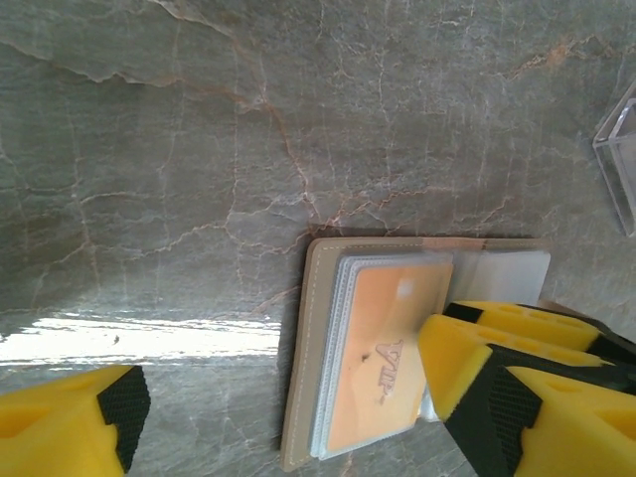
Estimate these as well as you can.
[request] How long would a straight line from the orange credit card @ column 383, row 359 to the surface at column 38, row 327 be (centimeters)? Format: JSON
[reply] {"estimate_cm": 12.9}
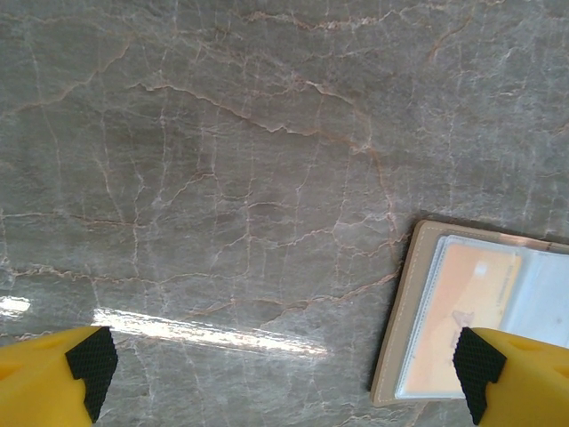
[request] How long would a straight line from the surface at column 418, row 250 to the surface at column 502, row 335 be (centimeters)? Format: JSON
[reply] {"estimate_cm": 9.4}
